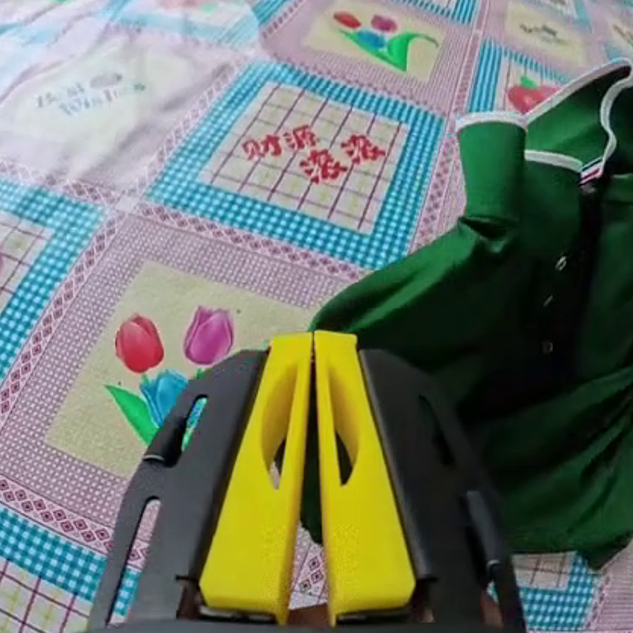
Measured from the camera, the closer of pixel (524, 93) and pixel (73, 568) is pixel (73, 568).
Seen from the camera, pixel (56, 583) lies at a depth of 10 inches.
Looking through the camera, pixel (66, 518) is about 11 inches away.
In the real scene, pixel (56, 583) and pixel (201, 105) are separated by 19 inches, point to point.
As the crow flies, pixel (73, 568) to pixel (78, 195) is 13 inches.
